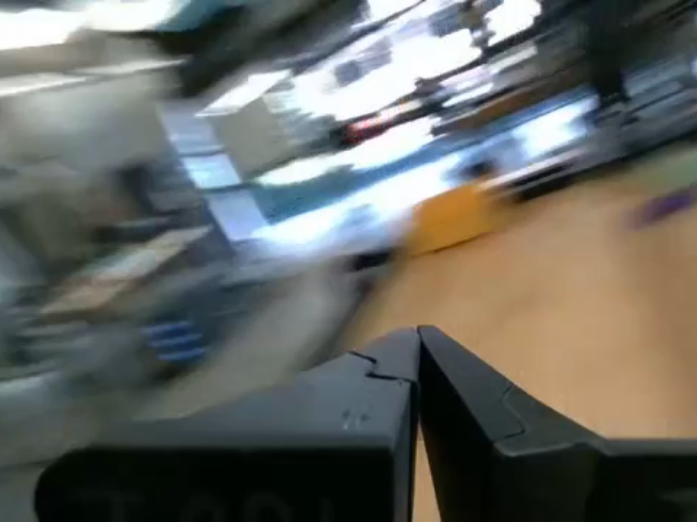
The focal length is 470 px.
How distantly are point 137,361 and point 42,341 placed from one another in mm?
583

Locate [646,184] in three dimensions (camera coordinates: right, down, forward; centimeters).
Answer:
(37.2, -9.5, 56.7)

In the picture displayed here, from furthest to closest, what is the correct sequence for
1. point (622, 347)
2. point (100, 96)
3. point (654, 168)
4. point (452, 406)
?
1. point (100, 96)
2. point (654, 168)
3. point (622, 347)
4. point (452, 406)

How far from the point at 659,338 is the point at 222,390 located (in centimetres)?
276.4

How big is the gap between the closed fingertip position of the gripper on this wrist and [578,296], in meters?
0.381

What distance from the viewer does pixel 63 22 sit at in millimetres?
3701

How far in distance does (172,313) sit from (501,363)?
3.479 m

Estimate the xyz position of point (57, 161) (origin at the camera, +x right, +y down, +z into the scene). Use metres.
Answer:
(-2.096, -0.717, 3.467)

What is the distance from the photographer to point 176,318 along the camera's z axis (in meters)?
3.560

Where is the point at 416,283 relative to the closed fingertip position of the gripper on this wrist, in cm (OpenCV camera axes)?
(7.9, 1.1, 54.2)

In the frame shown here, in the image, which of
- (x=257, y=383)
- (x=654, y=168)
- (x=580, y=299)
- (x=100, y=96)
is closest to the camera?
(x=580, y=299)

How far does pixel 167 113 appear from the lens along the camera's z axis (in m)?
4.101

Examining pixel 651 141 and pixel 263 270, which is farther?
pixel 263 270

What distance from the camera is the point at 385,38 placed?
3536 mm

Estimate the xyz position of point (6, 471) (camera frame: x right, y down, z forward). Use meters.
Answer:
(-1.989, 1.231, 2.790)

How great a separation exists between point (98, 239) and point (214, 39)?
2132mm

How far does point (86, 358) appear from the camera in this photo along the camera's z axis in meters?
3.198

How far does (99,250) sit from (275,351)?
1549 mm

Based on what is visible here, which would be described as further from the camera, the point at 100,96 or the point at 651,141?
the point at 100,96

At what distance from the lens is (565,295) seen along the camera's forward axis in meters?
0.445

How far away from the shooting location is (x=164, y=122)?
4064 mm

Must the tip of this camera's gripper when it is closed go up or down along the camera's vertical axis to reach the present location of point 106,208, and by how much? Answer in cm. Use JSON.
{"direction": "up", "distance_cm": 41.3}

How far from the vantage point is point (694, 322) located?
33.1cm

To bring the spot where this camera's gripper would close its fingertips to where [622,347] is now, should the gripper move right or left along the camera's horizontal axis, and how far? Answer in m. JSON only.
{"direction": "right", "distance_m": 0.193}

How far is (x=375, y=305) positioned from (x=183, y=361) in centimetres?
320.1

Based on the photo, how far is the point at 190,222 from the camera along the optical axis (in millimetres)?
3874

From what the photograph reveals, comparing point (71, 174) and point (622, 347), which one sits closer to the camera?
point (622, 347)
